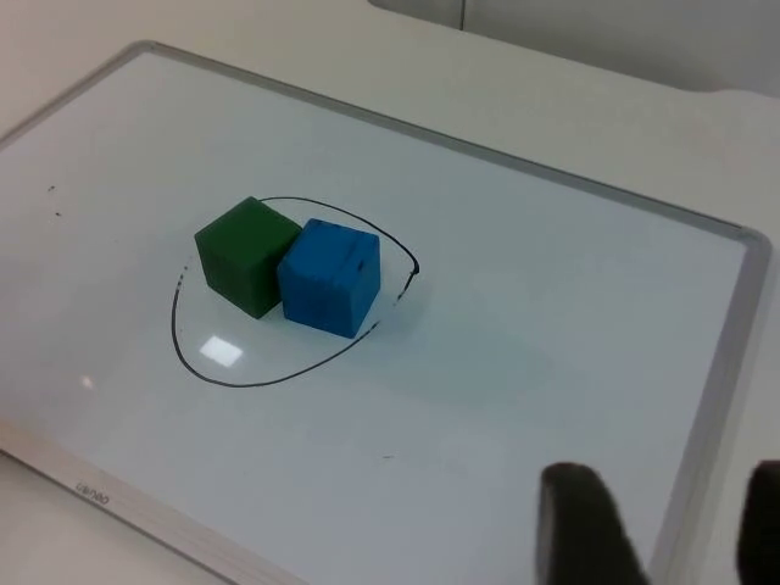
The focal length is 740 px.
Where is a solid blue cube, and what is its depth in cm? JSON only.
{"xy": [329, 271], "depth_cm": 44.3}
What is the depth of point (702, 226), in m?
0.544
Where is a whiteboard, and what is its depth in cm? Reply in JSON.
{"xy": [562, 317], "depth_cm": 48.7}
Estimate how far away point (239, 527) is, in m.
0.393
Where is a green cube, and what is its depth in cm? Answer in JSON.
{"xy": [241, 246], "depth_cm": 45.8}
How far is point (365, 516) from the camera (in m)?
0.396
